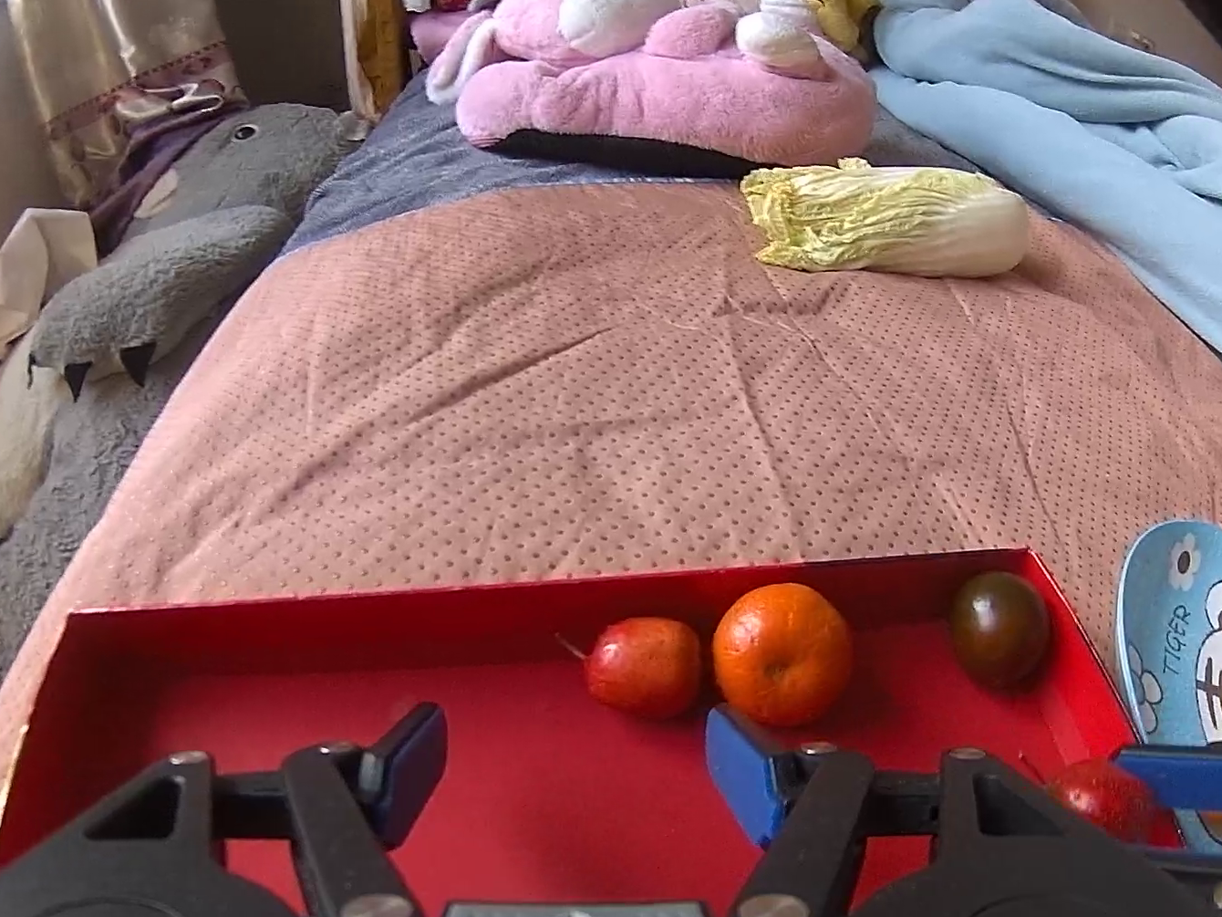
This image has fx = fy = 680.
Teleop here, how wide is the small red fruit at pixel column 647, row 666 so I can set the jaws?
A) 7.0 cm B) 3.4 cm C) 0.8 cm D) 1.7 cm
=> B
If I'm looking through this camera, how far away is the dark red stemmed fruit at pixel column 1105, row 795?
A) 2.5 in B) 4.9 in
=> B
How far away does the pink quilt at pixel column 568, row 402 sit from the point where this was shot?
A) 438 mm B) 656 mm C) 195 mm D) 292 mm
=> D
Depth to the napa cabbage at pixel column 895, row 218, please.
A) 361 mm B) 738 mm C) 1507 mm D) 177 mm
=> A
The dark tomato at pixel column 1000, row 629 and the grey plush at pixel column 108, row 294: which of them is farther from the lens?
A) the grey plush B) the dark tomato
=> A
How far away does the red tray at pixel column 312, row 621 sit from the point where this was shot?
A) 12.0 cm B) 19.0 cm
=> B
